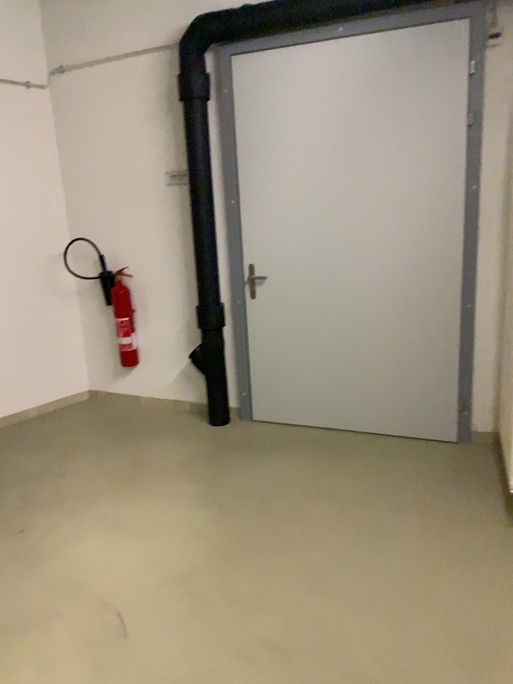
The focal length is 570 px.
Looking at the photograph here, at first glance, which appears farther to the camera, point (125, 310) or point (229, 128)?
point (125, 310)

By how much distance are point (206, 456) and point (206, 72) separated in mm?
2294

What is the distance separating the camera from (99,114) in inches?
157

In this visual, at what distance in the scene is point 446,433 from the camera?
341cm

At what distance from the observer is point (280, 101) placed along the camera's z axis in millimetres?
3344

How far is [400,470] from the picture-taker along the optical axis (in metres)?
3.10

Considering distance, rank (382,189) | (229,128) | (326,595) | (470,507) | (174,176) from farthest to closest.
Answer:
(174,176) > (229,128) > (382,189) > (470,507) > (326,595)

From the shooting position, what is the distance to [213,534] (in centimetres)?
261

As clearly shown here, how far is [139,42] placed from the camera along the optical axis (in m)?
3.71

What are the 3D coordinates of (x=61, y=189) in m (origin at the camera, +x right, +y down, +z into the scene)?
(-1.46, -1.09, 4.27)

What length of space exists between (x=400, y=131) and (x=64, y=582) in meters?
2.77

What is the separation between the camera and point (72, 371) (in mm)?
4484

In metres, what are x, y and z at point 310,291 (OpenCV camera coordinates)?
(0.34, -0.27, 3.56)

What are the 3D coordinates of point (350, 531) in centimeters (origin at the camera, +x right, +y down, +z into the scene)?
(43, 89, 257)

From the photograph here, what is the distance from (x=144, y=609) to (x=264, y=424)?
1.83 m

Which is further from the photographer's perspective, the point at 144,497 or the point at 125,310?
the point at 125,310

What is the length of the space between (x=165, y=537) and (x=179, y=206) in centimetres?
223

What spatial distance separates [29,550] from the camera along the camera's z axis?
101 inches

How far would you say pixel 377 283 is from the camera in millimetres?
3375

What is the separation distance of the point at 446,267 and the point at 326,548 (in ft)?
5.51

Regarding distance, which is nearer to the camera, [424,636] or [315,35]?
[424,636]

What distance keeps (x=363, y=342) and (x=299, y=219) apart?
33.5 inches

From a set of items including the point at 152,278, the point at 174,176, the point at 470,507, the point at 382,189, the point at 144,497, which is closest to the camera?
the point at 470,507
